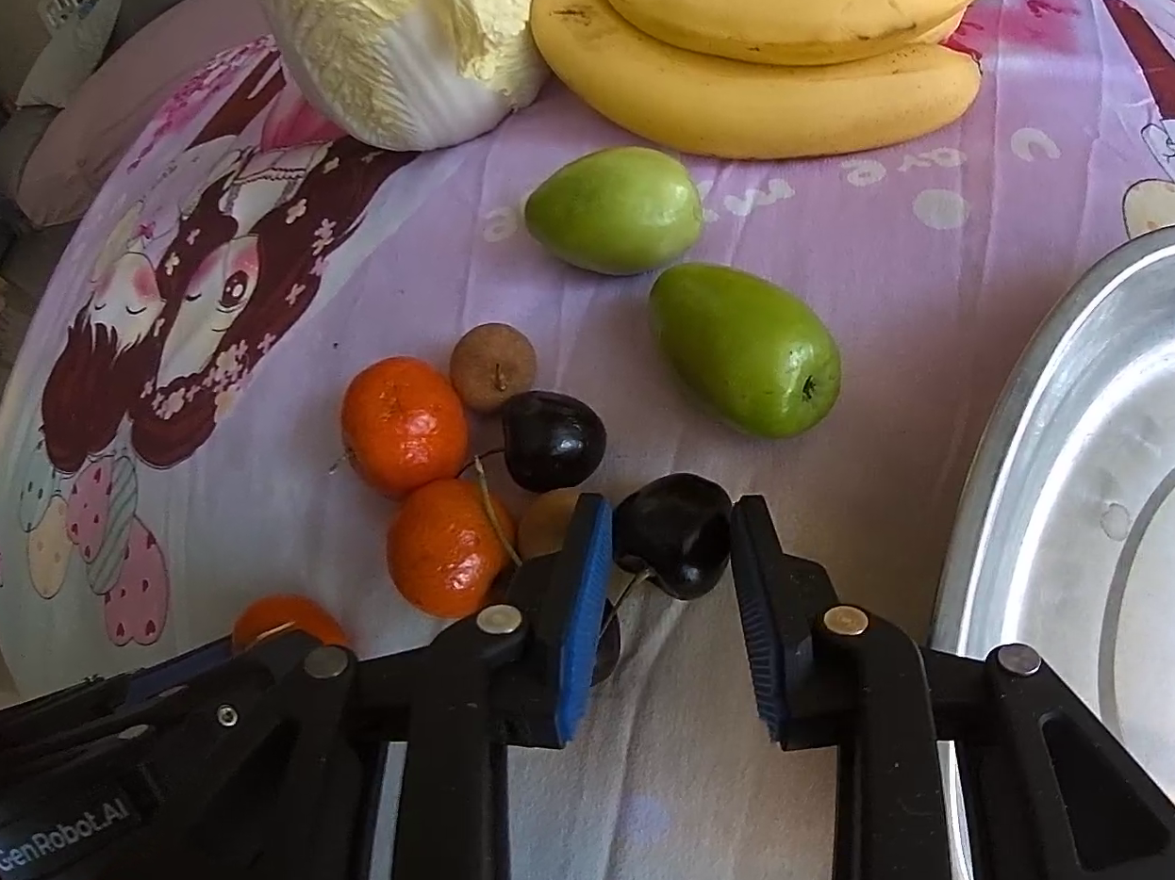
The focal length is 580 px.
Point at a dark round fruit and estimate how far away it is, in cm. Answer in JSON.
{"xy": [671, 529], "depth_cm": 12.4}
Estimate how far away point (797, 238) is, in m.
0.175
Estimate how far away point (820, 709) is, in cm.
6.6
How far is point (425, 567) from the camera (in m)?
0.124
